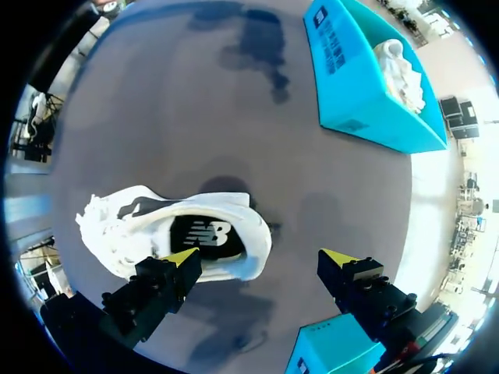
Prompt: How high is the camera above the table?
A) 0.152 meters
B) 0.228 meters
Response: B

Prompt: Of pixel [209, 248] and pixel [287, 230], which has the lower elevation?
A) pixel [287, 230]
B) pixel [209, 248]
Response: A

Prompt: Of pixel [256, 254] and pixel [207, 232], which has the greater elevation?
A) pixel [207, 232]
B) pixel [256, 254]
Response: B

